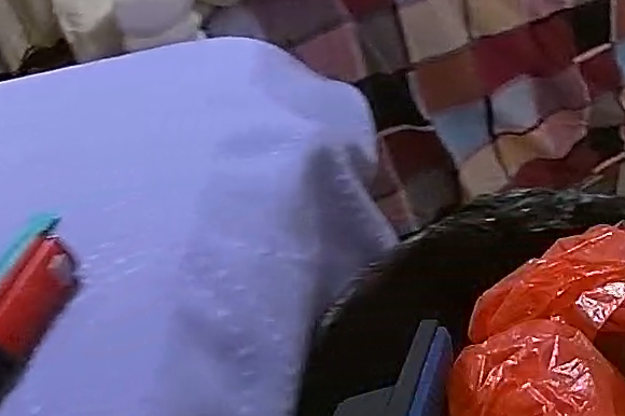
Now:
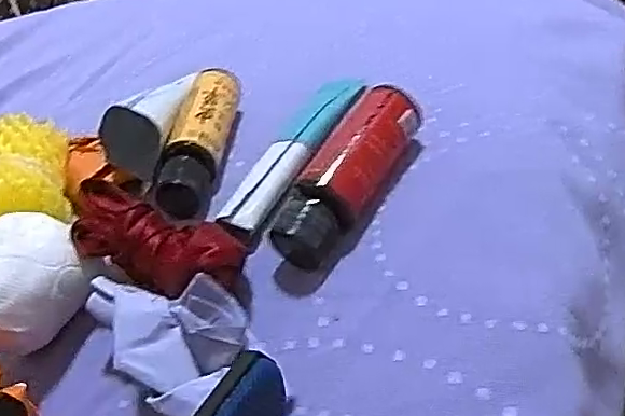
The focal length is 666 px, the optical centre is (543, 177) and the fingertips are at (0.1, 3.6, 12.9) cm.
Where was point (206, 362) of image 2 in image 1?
out of view
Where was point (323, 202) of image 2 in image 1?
out of view
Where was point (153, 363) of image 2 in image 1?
out of view
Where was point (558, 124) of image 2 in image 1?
[198, 256]
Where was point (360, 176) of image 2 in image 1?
[18, 320]
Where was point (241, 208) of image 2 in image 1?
out of view
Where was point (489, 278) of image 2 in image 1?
out of view
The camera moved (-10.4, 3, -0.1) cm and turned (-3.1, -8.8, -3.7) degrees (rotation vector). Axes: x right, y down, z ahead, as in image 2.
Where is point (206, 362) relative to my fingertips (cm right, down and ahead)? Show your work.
Same point in image 1: out of view, so can't triangulate
Depth ≈ 15.6 cm
Right of the camera ≈ -9.0 cm
Down from the camera ≈ 4.9 cm
Offset = (right, down, depth) - fingertips = (-9.0, 4.9, 15.6) - (0.1, 3.6, 12.9) = (-9.1, 1.3, 2.7) cm
If I closed now, would that point be between the fingertips? no
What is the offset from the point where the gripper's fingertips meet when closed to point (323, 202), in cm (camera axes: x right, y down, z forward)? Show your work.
Same point in image 1: out of view, so can't triangulate
Depth ≈ 20.3 cm
Right of the camera ≈ -7.0 cm
Down from the camera ≈ 0.8 cm
Offset = (right, down, depth) - fingertips = (-7.0, 0.8, 20.3) - (0.1, 3.6, 12.9) = (-7.1, -2.8, 7.4) cm
If I closed now, would that point be between the fingertips? no
